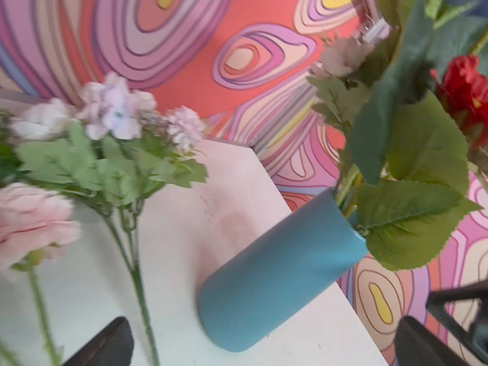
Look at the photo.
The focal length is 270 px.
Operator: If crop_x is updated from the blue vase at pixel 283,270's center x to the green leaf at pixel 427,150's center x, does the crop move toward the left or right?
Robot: right
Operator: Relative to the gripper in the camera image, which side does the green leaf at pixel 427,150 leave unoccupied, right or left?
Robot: left
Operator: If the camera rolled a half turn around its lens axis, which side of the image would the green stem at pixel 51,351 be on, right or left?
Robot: right
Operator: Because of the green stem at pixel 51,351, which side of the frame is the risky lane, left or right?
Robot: left
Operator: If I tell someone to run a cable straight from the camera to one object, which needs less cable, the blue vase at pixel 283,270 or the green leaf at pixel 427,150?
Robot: the green leaf
